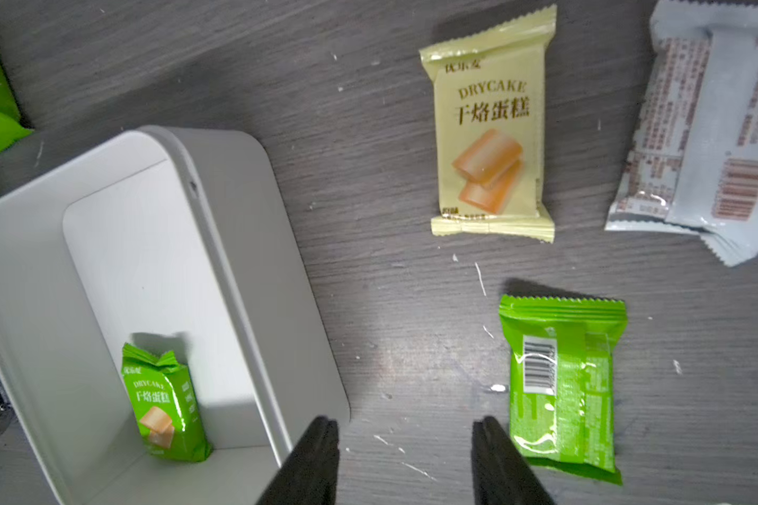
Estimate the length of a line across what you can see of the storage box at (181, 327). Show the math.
Real size: about 18.5 cm
Edges: (12, 401), (305, 274)
Size in the image = sqrt((305 - 12)^2 + (401 - 274)^2) = 319 px
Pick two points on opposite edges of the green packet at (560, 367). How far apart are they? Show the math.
Real size: about 7.8 cm
Edges: (557, 469), (563, 298)
Size in the image = sqrt((563 - 557)^2 + (469 - 298)^2) = 171 px
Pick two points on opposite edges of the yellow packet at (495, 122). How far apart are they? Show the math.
Real size: about 4.5 cm
Edges: (435, 122), (544, 123)
Size in the image = sqrt((544 - 435)^2 + (123 - 122)^2) = 109 px
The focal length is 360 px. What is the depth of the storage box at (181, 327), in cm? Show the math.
Distance from the camera = focal length * real size / size in the image = 360 * 18.5 / 319 = 20.9 cm
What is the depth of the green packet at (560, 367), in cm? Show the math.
Distance from the camera = focal length * real size / size in the image = 360 * 7.8 / 171 = 16.4 cm
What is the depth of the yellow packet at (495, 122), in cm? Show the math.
Distance from the camera = focal length * real size / size in the image = 360 * 4.5 / 109 = 14.9 cm
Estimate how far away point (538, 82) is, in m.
0.143
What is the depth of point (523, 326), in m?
0.169
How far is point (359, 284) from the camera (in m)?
0.200
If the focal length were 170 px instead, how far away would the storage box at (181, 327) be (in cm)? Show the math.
Distance from the camera = focal length * real size / size in the image = 170 * 18.5 / 319 = 9.9 cm
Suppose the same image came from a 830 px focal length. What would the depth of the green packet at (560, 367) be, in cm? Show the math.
Distance from the camera = focal length * real size / size in the image = 830 * 7.8 / 171 = 37.9 cm
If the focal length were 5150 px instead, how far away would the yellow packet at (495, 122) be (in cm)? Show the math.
Distance from the camera = focal length * real size / size in the image = 5150 * 4.5 / 109 = 212.6 cm
